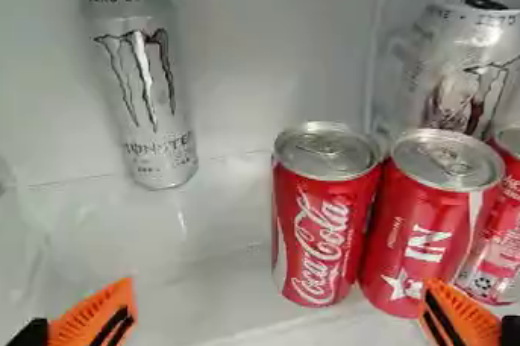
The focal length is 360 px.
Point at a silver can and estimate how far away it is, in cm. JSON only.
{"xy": [129, 14], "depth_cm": 23.5}
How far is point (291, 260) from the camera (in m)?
0.210
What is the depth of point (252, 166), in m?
0.393
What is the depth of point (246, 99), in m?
0.357
